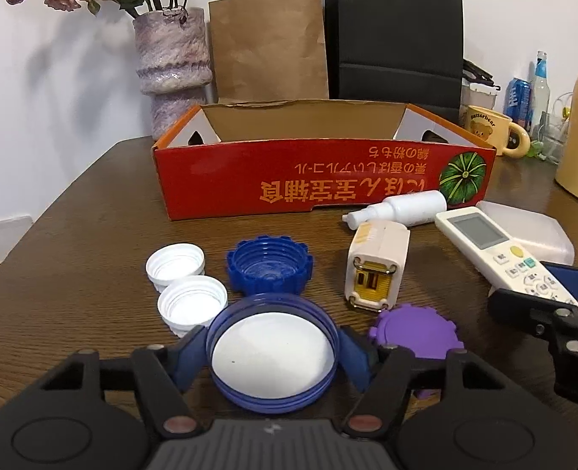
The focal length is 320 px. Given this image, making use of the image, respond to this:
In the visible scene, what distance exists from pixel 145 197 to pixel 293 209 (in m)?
0.171

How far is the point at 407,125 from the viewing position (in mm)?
451

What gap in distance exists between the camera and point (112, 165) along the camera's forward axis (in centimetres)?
44.4

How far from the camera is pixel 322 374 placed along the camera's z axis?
129mm

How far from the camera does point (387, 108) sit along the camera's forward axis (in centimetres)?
45.7

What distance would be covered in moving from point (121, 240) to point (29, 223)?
692mm

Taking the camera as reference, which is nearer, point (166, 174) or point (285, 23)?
point (166, 174)

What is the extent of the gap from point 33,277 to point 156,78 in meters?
0.375

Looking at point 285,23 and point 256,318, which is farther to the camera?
point 285,23

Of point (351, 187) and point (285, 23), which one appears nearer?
point (351, 187)

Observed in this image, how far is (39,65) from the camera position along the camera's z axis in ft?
1.532

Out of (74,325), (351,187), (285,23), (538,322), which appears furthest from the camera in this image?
(285,23)

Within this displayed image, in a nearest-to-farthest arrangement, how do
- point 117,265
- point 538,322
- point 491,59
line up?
point 538,322, point 117,265, point 491,59

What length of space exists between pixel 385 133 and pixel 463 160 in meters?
0.230

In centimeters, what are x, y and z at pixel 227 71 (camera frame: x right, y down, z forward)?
(-11.0, -30.4, 52.2)

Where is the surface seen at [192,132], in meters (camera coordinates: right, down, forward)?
(-0.115, -0.125, 0.354)

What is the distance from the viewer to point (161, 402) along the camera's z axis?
0.206 ft

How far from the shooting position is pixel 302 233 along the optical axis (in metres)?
0.262

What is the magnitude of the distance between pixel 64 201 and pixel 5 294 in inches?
7.12

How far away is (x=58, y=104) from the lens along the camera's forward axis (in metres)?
0.529

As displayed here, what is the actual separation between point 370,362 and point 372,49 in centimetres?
53.6

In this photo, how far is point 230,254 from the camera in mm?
203

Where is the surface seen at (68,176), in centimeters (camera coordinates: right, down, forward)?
(-53.3, -15.1, 62.5)
